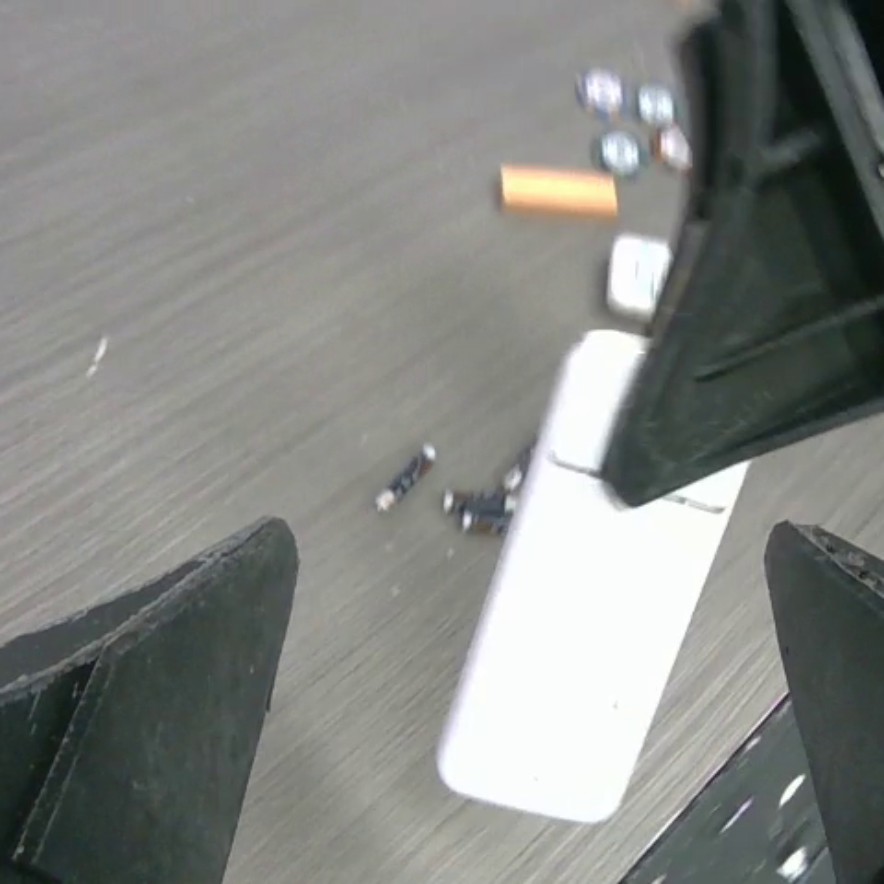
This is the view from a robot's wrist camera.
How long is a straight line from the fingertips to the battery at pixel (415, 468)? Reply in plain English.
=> The battery at pixel (415, 468) is 0.288 meters away.
